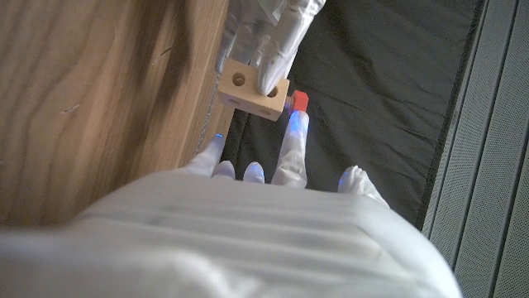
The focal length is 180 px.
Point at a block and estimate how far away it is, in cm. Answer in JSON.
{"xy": [254, 93], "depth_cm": 14.2}
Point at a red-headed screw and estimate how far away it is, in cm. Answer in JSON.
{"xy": [301, 101], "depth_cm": 15.3}
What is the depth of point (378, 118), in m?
0.702
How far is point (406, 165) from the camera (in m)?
0.711
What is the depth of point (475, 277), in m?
1.161
